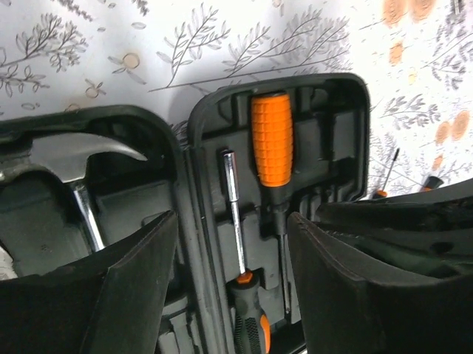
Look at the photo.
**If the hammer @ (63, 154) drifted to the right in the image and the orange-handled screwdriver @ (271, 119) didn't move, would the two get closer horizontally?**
Yes.

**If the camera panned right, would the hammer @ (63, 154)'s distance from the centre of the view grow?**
Yes.

